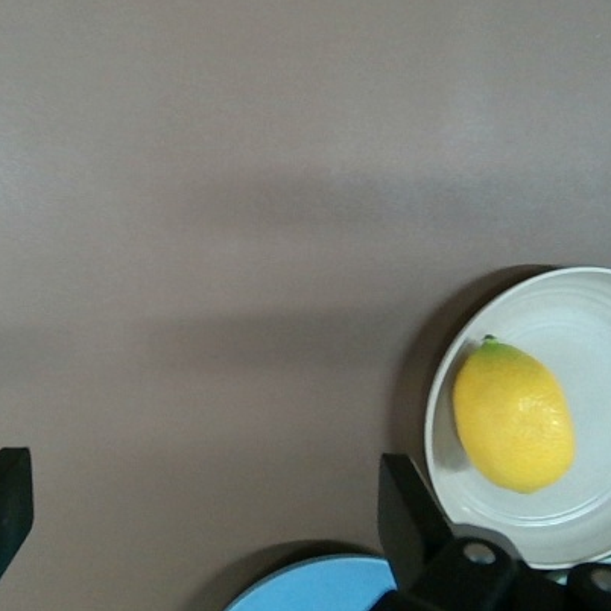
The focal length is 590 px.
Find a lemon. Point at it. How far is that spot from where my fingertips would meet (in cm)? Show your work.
Where the fingertips would meet: at (206, 481), depth ≈ 16.4 cm
Lemon: at (512, 418), depth ≈ 32.2 cm
Ahead = object depth − fingertip depth = 32.2 − 16.4 = 15.8 cm
Right of the fingertips ≈ 15.8 cm
Down from the fingertips ≈ 2.6 cm
Straight-line distance = √(ahead² + right² + down²) = √(15.8² + 15.8² + 2.6²) = 22.5 cm
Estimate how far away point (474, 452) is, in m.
0.338
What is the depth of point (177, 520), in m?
0.366
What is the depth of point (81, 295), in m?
0.342
